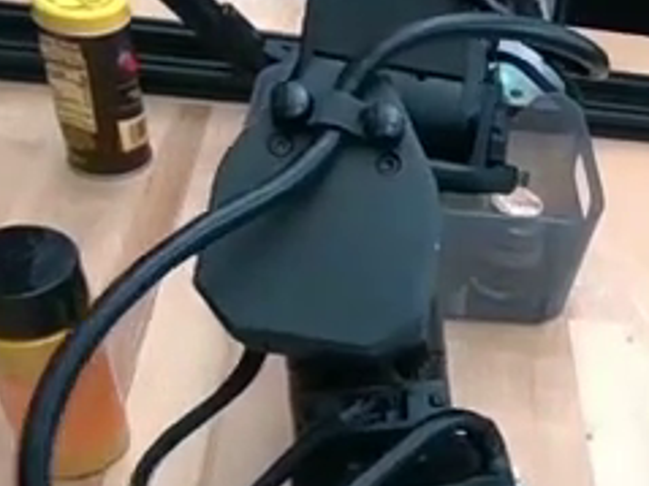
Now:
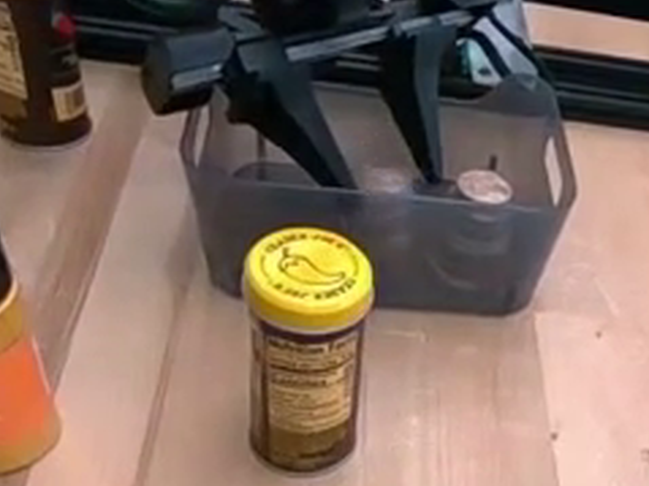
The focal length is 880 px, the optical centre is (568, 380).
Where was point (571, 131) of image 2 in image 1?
[599, 146]
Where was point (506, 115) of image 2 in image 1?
[536, 133]
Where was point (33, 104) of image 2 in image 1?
[102, 136]
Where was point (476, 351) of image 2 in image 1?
[513, 357]
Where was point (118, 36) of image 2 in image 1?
[176, 72]
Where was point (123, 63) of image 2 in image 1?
[181, 97]
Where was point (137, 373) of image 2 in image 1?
[198, 383]
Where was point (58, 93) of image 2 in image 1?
[123, 125]
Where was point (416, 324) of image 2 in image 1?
[457, 333]
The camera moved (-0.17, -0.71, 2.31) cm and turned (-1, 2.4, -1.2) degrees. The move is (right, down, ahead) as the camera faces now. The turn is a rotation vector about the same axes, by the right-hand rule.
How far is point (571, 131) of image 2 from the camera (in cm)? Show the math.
In image 1: (599, 146)
Lens distortion: small
Corrected for the turn = (599, 146) rotated by (1, -2.4, 1.2) degrees = (567, 130)
Parallax in x = 567 - 571 = -4 px, too small to triangulate
Depth by eye ~ 65.4 cm
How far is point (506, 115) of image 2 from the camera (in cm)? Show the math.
In image 1: (536, 133)
Lens distortion: small
Corrected for the turn = (536, 133) rotated by (1, -2.4, 1.2) degrees = (504, 115)
Parallax in x = 504 - 506 = -2 px, too small to triangulate
Depth by eye ~ 54.0 cm
